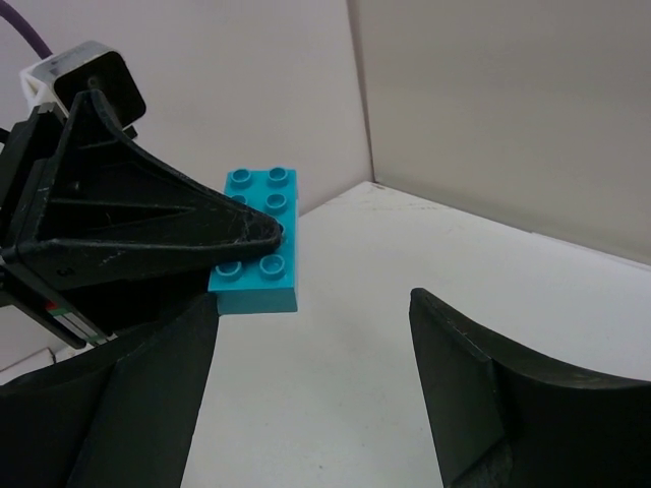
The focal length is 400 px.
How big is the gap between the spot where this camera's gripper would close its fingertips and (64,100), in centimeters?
17.6

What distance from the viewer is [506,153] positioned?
653 millimetres

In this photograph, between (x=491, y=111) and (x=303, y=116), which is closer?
(x=491, y=111)

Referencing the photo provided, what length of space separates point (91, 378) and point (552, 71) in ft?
2.092

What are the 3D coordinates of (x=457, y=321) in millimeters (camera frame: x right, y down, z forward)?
(34, 20, 107)

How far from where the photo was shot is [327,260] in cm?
70.4

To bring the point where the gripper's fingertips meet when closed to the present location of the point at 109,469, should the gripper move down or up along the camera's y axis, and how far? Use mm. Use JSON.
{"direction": "down", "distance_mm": 23}

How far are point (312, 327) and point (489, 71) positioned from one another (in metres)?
0.470

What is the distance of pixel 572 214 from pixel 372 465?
18.66 inches

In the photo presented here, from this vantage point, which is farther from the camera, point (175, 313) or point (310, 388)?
point (310, 388)

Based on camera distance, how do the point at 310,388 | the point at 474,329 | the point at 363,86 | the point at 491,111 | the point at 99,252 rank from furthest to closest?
the point at 363,86
the point at 491,111
the point at 310,388
the point at 99,252
the point at 474,329

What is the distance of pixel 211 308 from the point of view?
0.461 feet

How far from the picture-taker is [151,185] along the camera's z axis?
0.526 ft

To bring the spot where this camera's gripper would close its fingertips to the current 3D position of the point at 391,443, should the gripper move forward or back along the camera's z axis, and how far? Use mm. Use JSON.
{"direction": "forward", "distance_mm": 261}

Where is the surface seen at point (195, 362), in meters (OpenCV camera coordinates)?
(-0.041, 0.036, 0.124)

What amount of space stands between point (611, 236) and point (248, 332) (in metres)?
0.547

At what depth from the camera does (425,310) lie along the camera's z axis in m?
0.126

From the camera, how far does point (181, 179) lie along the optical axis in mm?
159

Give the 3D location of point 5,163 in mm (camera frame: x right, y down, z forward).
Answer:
(-123, -32, 151)

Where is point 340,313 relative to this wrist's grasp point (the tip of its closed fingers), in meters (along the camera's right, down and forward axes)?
(0.024, 0.078, 0.437)

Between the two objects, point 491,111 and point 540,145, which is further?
point 491,111

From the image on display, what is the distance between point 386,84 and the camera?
799 millimetres

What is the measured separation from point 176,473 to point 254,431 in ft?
1.246

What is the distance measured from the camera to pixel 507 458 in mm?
70

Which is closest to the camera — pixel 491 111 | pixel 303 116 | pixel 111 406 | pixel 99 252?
pixel 111 406

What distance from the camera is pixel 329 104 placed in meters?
0.828

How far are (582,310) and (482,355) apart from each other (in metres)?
0.505
